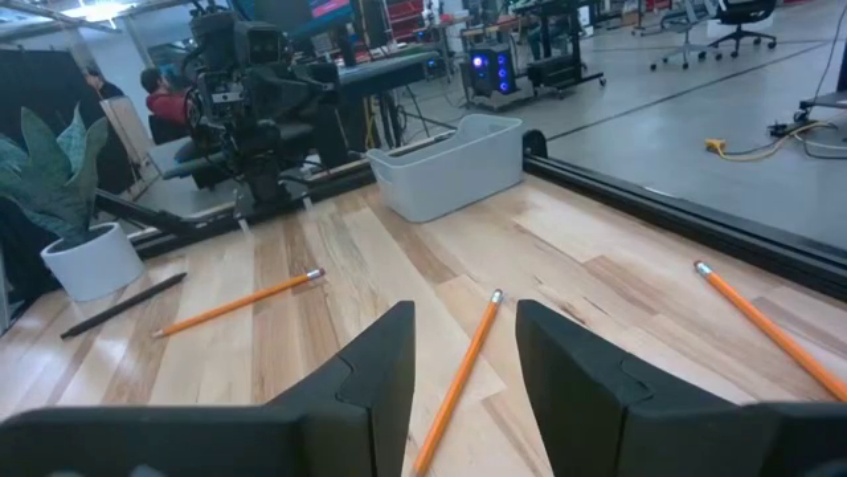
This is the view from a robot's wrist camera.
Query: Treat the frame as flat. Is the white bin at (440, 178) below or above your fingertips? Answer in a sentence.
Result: In the frame, the white bin at (440, 178) is above the fingertips.
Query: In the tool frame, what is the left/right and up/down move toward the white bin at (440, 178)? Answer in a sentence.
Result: In the gripper's own frame, pointing the fingers straight at the white bin at (440, 178) calls for a shift of 6 mm right and 60 mm down.
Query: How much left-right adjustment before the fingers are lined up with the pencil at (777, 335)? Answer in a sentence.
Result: In the left-right direction, the pencil at (777, 335) is displaced from the claw by 214 mm right.
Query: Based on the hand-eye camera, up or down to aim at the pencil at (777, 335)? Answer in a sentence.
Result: In image space, the end effector points at the pencil at (777, 335) after moving down.
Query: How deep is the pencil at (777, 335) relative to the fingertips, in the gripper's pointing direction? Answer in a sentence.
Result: The pencil at (777, 335) lies ahead of the gripper tips, along the gripper axis, by 138 mm.
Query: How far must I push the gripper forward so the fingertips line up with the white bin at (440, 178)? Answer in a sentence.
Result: Along the gripper's pointing direction, the white bin lies ahead of the fingertips by 432 mm.
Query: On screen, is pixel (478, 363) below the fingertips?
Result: Yep.
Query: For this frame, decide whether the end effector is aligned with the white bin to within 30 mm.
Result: Nope.
